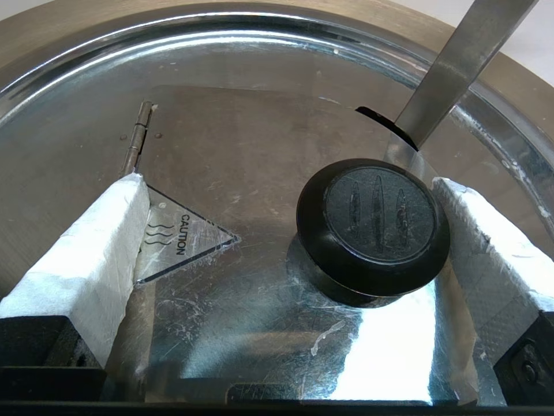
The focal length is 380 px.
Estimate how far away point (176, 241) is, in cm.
12.9
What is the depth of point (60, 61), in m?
0.163
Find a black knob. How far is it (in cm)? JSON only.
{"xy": [371, 221], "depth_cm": 10.9}
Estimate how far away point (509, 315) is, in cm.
9.5
